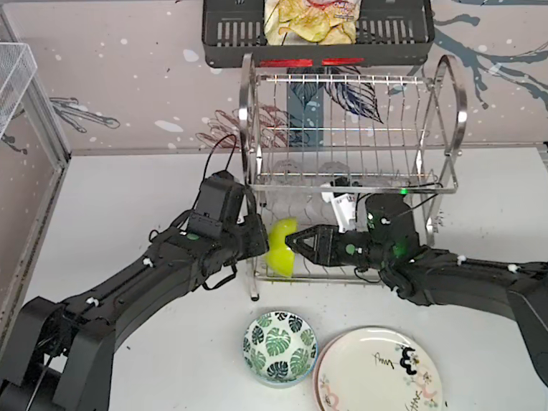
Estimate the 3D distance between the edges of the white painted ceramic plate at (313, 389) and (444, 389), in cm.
20.9
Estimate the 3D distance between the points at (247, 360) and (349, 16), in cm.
59.6
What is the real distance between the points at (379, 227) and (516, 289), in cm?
25.2
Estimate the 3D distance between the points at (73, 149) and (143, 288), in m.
0.821
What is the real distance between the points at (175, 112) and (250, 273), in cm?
47.3
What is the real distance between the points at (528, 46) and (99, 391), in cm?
102.9
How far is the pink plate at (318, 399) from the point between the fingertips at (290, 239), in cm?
26.4
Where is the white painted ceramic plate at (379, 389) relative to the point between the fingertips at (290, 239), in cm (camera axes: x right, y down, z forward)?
14.2, 23.6, -6.8
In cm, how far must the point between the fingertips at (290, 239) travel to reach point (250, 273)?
9.5
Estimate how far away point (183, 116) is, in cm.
122.1
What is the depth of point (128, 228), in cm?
110.8
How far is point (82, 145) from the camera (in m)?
1.264
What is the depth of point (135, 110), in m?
1.192
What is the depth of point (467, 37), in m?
1.058
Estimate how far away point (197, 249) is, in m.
0.661
